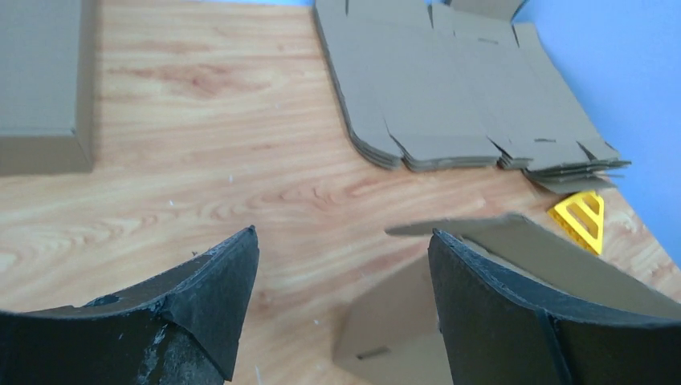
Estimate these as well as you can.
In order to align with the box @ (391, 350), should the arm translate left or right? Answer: Right
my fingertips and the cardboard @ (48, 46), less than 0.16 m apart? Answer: No
